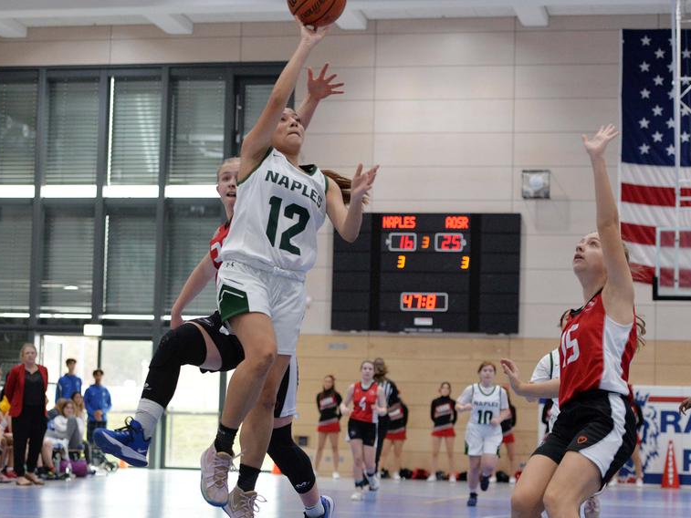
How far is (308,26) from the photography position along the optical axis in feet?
20.0

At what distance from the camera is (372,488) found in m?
16.7

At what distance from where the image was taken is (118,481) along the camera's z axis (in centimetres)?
1703

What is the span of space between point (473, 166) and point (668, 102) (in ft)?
13.1

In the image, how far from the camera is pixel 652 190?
21297 mm

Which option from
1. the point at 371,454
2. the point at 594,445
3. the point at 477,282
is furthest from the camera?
the point at 477,282

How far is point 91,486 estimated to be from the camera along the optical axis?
1564 centimetres

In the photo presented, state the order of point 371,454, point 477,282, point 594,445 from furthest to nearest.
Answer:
point 477,282
point 371,454
point 594,445

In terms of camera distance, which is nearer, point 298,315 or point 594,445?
point 594,445

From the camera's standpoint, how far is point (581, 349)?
5320 mm

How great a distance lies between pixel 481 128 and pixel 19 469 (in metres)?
11.6

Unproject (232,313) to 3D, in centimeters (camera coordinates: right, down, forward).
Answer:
(-58, 28, 565)

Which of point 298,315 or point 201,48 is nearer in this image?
point 298,315

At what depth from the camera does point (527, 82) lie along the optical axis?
22362 mm

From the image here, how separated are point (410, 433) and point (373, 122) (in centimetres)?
643

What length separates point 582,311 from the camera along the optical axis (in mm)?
5516

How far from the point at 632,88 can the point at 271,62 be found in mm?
7472

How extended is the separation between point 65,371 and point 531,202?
1068cm

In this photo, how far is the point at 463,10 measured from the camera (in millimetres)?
22189

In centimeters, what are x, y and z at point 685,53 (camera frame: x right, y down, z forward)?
(670, -405, 2171)

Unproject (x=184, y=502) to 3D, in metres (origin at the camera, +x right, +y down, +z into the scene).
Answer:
(-1.86, 2.81, 12.66)

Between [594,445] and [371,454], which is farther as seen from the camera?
[371,454]

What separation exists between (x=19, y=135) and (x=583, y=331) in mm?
21424
